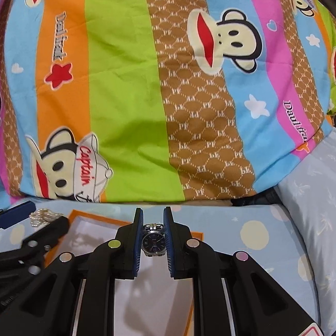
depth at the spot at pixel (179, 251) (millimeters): 74
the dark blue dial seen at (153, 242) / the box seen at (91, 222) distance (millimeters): 179
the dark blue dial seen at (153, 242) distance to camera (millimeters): 108
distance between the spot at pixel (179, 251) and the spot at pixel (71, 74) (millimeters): 374
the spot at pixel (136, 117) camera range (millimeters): 280
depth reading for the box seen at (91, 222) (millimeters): 237
